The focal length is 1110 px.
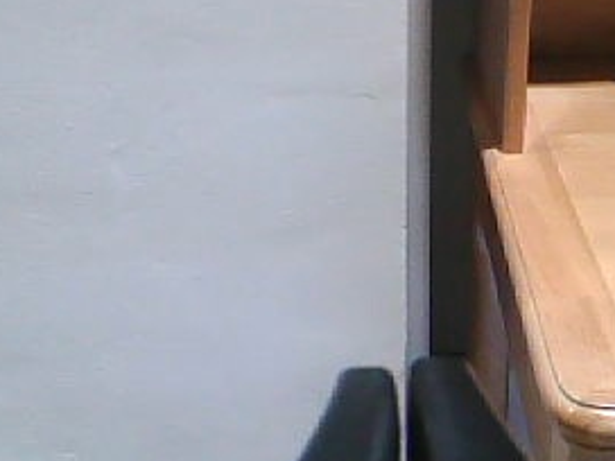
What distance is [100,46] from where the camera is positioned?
0.738 meters

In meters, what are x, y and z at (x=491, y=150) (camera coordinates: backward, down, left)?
(-0.775, -0.056, -0.129)

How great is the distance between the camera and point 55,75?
74.8cm

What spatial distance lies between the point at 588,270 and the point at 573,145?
18.5 centimetres

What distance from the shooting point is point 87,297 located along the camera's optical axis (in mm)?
823

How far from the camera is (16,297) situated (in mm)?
826

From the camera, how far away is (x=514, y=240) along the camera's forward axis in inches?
25.62

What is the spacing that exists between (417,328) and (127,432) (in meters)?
0.233

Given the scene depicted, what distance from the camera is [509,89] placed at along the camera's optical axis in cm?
74.7

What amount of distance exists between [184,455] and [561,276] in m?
0.395

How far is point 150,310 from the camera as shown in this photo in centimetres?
82.7

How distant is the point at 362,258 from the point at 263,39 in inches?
6.90

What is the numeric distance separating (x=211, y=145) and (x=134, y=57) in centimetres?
7.8

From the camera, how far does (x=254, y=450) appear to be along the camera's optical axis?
0.881m

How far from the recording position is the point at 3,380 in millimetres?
859

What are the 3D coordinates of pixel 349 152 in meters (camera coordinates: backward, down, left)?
(-0.763, -0.053, -0.029)

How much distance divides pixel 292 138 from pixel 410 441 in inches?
26.20

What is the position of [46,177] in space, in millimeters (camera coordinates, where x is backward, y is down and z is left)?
(-782, -37, 177)
